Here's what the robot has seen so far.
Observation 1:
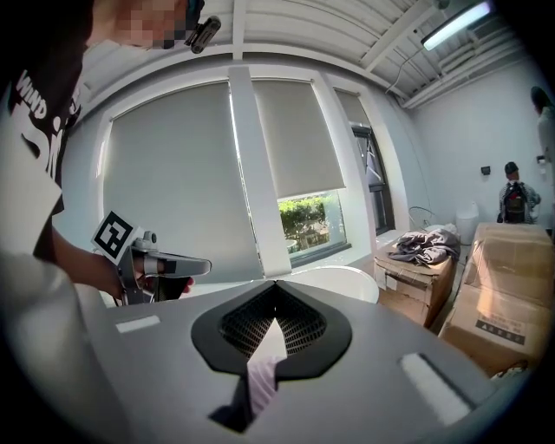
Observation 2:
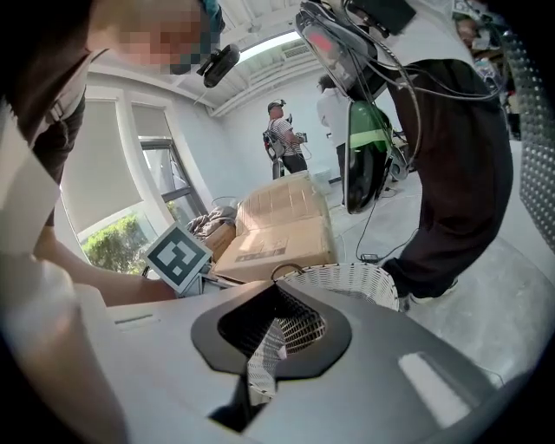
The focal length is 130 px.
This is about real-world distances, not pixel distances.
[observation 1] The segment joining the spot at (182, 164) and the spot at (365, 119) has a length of 226 centimeters.
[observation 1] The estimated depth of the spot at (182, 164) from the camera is 91 centimeters.
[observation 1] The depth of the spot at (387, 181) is 144 centimeters.
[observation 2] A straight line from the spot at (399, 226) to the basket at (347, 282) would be 90 centimeters long.
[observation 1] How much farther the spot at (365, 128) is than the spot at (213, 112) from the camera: 45 centimeters.
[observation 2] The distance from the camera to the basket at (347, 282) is 37 centimeters.
